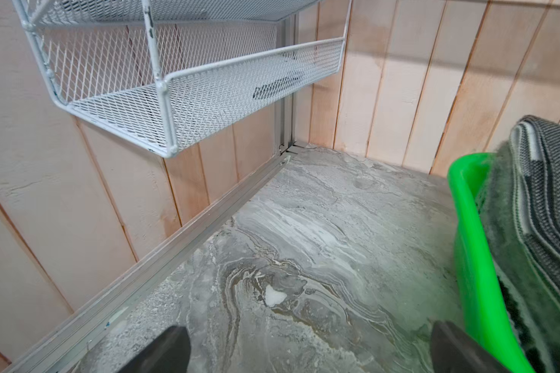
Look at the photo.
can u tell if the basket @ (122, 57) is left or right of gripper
left

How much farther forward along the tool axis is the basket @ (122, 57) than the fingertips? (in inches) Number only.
7.4

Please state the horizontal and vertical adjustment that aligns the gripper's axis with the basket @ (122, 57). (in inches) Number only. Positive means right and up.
(-6.5, 3.2)

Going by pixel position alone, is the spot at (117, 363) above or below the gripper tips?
below

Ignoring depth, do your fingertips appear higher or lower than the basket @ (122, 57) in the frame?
lower

